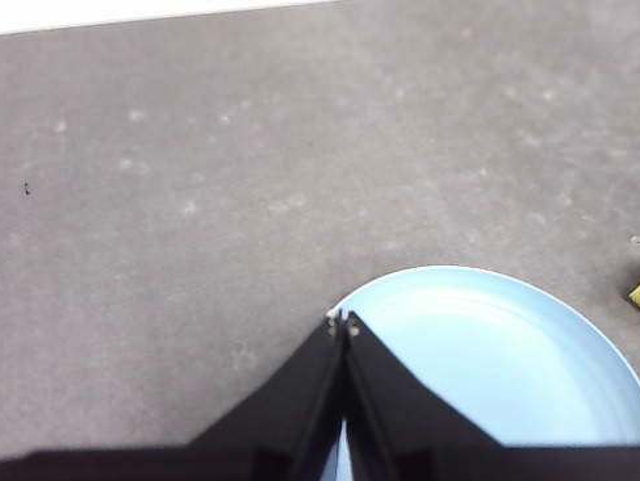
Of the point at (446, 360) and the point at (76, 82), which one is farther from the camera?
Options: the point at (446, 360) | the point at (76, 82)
the point at (76, 82)
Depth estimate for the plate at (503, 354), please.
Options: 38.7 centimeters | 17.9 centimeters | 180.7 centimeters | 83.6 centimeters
38.7 centimeters
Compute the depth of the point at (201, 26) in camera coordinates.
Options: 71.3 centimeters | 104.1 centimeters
71.3 centimeters
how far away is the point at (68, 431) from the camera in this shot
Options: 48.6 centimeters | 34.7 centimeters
34.7 centimeters
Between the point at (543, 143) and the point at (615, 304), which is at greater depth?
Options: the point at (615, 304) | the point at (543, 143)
the point at (543, 143)
